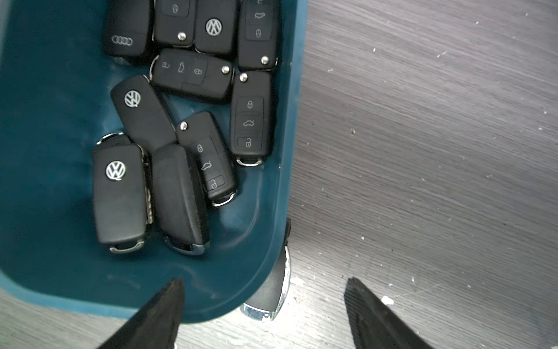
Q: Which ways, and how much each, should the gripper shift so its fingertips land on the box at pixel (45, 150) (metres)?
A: Left: 0.140 m, up: 0.047 m, forward: 0.049 m.
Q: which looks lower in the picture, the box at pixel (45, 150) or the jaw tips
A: The jaw tips.
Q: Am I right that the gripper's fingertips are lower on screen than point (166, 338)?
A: No.
